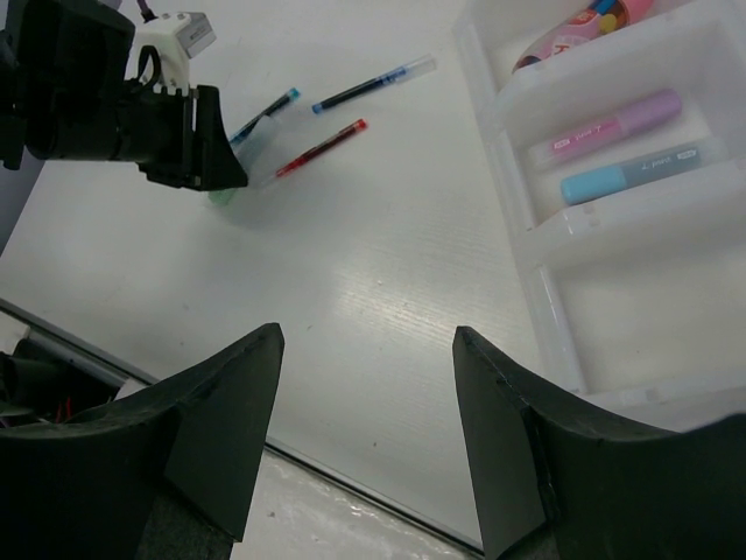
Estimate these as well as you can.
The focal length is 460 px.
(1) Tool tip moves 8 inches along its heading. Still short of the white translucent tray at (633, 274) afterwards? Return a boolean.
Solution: False
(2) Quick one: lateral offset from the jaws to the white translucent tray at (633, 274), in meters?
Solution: 0.197 meters right
